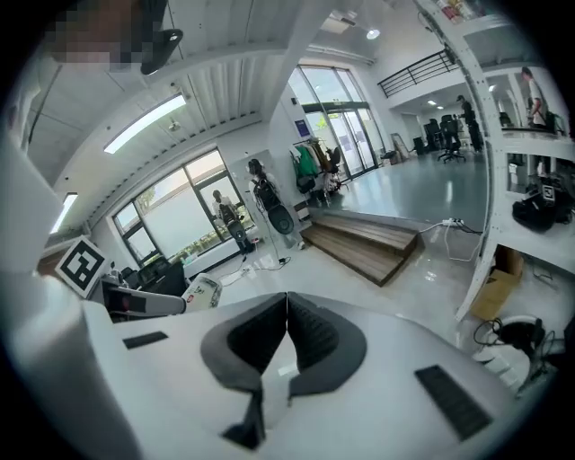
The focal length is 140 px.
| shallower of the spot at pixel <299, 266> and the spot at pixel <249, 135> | The spot at pixel <299, 266> |
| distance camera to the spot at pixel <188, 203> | 2.87 m |
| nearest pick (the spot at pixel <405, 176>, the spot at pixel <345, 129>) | The spot at pixel <405, 176> |
